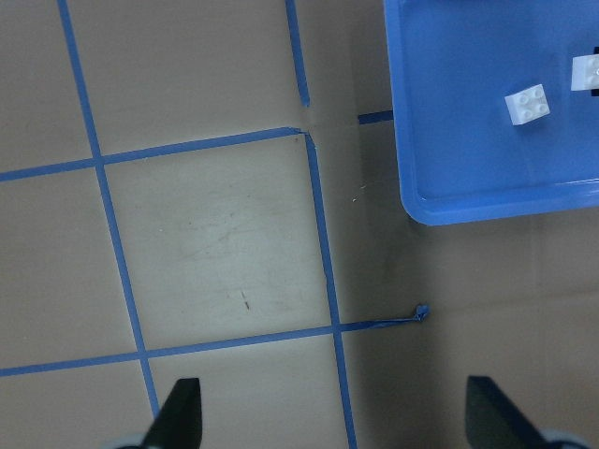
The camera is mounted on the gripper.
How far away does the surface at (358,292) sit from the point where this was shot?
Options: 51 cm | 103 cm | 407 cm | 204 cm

51 cm

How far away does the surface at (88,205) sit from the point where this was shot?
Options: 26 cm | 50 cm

50 cm

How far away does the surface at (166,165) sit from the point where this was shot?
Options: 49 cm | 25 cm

49 cm

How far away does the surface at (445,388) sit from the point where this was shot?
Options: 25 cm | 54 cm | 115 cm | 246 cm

54 cm

